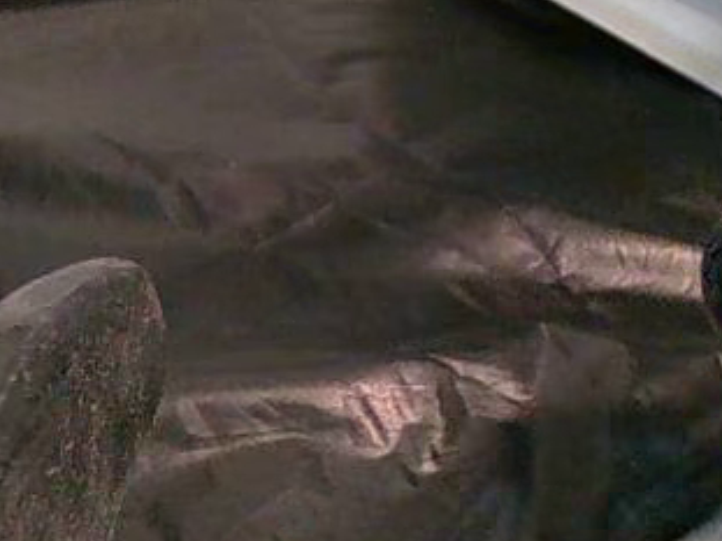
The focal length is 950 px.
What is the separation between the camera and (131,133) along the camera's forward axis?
0.413 metres

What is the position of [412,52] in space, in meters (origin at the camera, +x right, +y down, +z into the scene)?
(0.028, -0.118, 0.499)

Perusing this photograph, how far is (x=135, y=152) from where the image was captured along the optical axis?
0.403 m

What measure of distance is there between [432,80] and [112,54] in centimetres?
16.3

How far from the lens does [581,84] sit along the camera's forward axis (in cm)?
48.9

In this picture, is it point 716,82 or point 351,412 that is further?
point 716,82

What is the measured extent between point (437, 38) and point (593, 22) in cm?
8.9

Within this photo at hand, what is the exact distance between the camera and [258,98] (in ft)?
1.468

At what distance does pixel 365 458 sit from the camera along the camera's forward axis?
0.984ft

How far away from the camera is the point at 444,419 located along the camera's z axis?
1.029 ft

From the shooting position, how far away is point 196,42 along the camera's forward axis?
1.580ft

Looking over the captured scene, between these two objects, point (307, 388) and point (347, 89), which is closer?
point (307, 388)

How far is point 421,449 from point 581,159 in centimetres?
19.0

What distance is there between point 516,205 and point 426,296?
7.4 centimetres

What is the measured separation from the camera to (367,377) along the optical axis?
323mm

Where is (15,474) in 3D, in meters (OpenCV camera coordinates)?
(-0.024, 0.014, 0.068)

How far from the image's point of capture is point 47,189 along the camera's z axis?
1.239ft

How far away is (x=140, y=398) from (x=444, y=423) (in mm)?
223

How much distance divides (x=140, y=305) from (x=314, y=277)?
0.259 m

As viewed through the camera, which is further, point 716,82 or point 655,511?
point 716,82

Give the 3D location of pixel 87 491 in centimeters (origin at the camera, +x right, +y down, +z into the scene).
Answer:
(-2.3, 1.8, 8.2)
